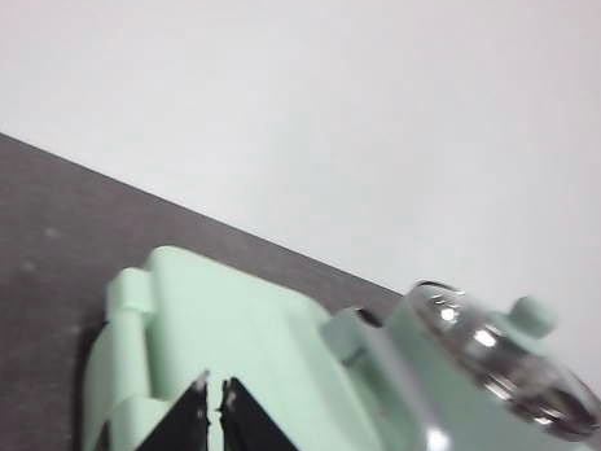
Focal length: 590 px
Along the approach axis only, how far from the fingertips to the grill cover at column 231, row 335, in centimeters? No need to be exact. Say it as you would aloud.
Twenty-three centimetres.

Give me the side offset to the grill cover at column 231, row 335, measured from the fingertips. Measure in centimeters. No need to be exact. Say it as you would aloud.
One centimetre right.

